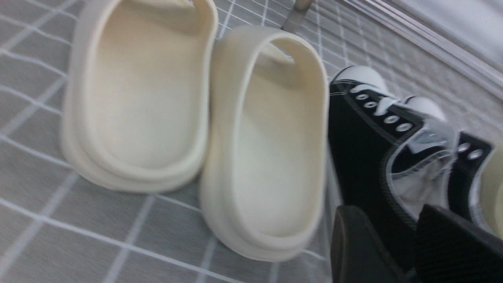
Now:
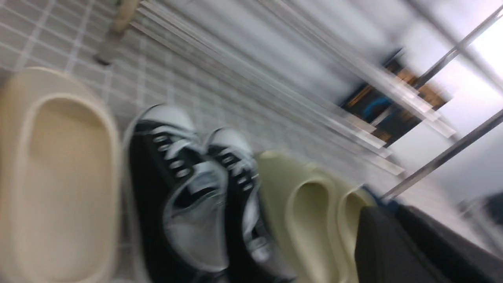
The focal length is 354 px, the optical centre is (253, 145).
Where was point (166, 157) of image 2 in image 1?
[377, 113]
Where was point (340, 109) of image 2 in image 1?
out of view
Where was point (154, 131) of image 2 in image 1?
[354, 90]
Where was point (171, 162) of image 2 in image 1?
[384, 117]
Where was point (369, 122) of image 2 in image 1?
out of view
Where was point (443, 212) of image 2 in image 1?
out of view
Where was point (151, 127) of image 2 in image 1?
[348, 87]
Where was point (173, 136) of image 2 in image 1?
[375, 95]
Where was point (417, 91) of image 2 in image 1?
out of view
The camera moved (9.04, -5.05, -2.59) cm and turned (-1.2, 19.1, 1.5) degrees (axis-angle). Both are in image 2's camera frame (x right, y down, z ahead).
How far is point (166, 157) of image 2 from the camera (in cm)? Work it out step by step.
Match in image 1: (377, 113)
Lens distortion: small
With the camera's turn undone = (377, 113) rotated by (1.2, -19.1, -1.5) degrees = (253, 106)
Disparity in x = 253 - 166 = 87 px
Pixels from centre = 253 - 253 = 0 px
Depth = (focal length × move right - pixels from centre × move ahead) / disparity = (354 × 9.04 - 0 × (-2.59)) / 87 = (3200.16 - 0) / 87 = 3200.16 / 87 = 36.8 cm
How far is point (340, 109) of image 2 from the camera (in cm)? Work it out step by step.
Match in image 1: out of view, so can't triangulate
Estimated depth ≈ 93.7 cm
